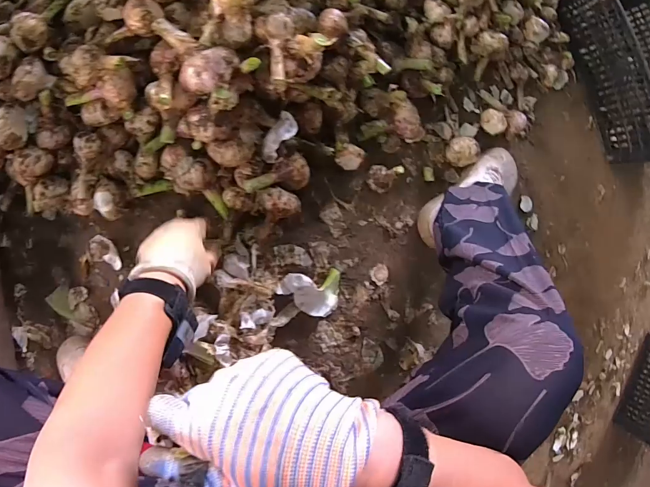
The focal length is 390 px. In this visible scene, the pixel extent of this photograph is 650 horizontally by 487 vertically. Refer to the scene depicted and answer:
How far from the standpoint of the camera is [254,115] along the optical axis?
18.53 inches

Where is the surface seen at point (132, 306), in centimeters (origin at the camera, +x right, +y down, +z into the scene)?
(-17.0, 5.4, 30.7)

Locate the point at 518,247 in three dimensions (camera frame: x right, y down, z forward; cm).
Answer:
(21.6, -0.1, 38.9)

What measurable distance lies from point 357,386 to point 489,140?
0.517 metres

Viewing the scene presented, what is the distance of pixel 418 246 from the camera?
0.631 m

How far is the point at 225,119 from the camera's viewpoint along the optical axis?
0.440m

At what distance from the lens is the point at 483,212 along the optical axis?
498 millimetres

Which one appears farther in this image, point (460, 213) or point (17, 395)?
point (460, 213)

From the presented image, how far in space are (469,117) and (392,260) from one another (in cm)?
30.6

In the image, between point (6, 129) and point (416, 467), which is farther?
point (6, 129)

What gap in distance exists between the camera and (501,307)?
317mm

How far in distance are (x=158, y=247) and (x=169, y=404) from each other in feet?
0.753

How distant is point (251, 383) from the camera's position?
7.35 inches

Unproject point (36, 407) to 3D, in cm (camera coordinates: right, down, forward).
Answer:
(-25.5, 14.5, 24.9)

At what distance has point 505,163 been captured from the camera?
0.614m

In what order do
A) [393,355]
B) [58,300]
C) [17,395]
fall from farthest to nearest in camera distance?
[393,355] > [58,300] > [17,395]

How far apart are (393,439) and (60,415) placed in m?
0.230

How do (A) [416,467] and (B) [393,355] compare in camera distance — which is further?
(B) [393,355]

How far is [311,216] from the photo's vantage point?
57.5 centimetres

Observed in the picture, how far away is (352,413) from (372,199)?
440 mm

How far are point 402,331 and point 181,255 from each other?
1.314 ft

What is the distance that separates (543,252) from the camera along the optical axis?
2.368 feet

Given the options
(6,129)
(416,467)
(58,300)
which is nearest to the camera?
(416,467)
